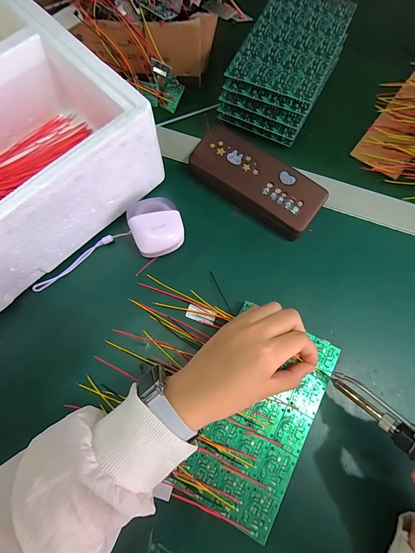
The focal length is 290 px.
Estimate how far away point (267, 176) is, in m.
0.308
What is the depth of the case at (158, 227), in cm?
31.6
